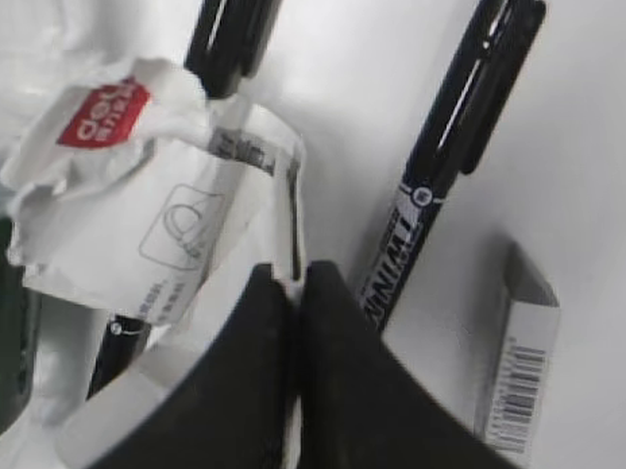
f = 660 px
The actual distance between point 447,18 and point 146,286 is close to 82 mm.
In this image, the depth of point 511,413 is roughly 150 mm.
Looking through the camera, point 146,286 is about 132 mm away.
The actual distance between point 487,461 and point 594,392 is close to 110 mm.
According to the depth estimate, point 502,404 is 150 mm from the camera.
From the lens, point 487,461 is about 67 mm away.
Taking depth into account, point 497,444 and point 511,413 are 9 mm apart.
